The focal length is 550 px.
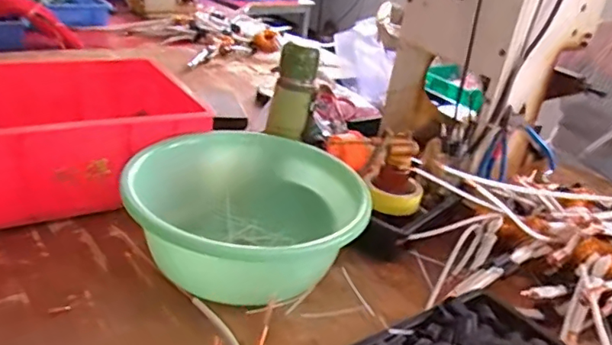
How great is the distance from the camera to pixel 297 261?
1.965 ft

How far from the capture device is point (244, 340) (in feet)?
2.035

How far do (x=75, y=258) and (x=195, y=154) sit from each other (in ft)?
0.698

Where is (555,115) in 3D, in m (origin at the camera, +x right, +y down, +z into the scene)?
(0.651, -0.149, 1.432)

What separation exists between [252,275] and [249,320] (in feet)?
0.203

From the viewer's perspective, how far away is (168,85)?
0.978m

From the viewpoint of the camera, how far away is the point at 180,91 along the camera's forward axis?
3.266ft

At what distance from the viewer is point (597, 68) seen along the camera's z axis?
125.7 centimetres

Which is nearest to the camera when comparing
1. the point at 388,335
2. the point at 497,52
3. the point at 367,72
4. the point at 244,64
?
the point at 388,335

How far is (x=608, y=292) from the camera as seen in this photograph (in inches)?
25.32

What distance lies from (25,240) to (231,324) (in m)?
0.294

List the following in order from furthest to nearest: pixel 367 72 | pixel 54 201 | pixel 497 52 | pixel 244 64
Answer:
pixel 244 64
pixel 367 72
pixel 497 52
pixel 54 201

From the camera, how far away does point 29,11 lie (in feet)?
3.942

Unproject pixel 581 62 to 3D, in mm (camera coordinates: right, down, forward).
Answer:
(649, -258, 1291)

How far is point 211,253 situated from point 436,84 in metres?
0.678

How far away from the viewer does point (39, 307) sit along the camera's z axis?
1.969 feet

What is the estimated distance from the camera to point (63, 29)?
130.9cm

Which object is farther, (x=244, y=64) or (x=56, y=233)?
(x=244, y=64)

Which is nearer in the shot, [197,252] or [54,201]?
[197,252]

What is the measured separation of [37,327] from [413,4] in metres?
0.769

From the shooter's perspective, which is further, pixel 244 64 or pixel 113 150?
pixel 244 64

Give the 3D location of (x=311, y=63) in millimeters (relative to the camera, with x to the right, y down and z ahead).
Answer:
(9, -164, 826)

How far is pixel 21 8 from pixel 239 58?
21.53 inches
